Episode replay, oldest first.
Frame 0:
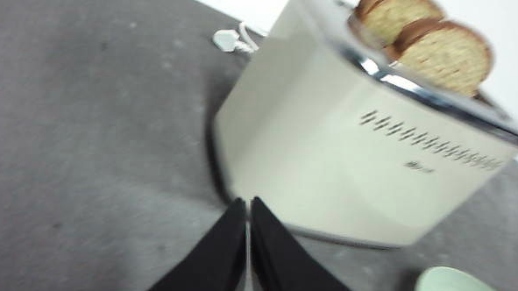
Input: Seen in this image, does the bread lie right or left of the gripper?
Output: right
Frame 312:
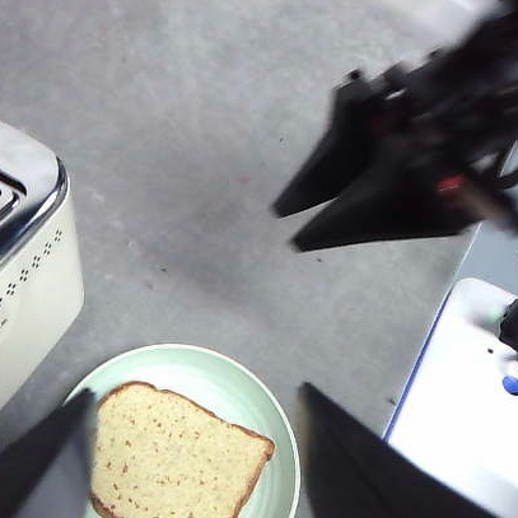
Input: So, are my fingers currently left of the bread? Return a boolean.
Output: false
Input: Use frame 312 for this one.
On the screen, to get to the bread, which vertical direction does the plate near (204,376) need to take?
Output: down
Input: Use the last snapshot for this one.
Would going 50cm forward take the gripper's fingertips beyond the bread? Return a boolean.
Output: true
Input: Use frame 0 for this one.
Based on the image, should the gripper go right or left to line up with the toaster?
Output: right
